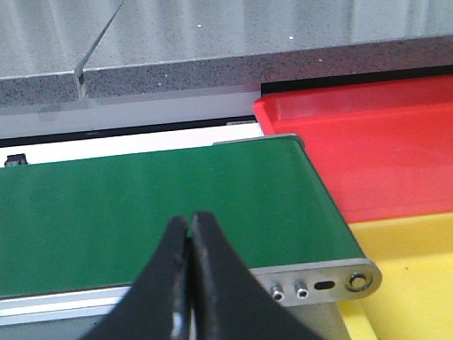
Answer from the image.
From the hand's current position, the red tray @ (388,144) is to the right.
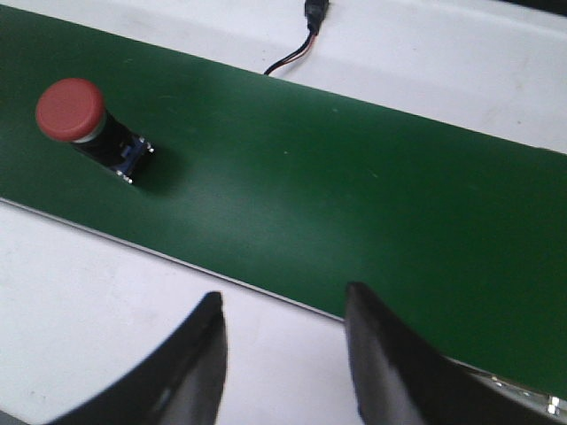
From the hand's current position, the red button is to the left.
